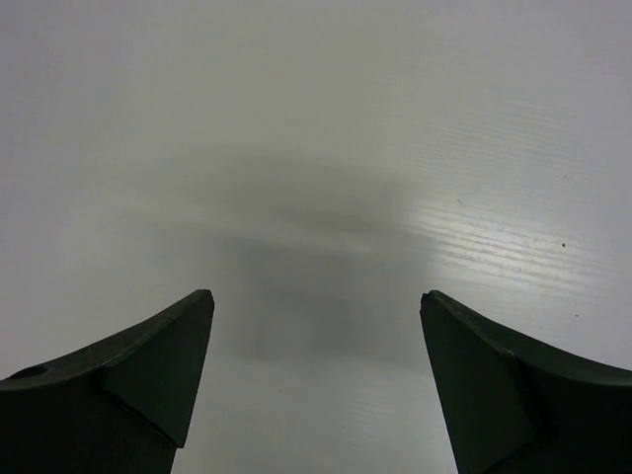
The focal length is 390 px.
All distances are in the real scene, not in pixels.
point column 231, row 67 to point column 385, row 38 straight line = 10.0 centimetres
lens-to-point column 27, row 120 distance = 27.8 centimetres
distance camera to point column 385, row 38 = 23.6 centimetres
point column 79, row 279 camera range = 27.6 centimetres
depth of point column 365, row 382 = 24.7 centimetres
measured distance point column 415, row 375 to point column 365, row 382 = 3.1 centimetres
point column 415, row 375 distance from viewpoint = 24.2 centimetres
